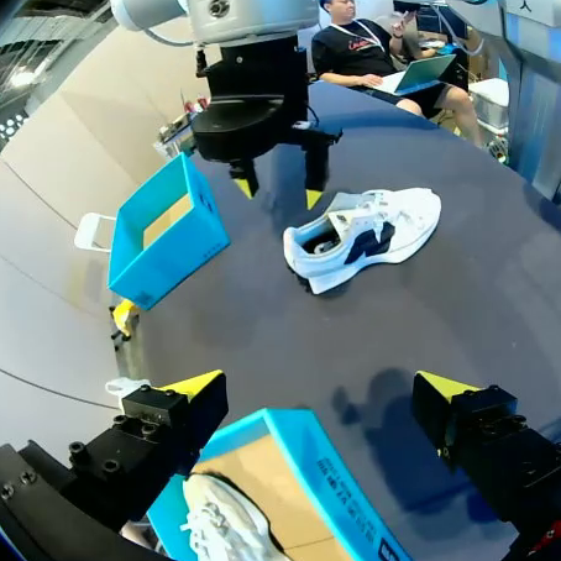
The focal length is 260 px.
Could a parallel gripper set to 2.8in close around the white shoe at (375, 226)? No.
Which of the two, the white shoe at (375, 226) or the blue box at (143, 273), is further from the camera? The blue box.
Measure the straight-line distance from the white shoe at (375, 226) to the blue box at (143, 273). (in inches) 20.0in.
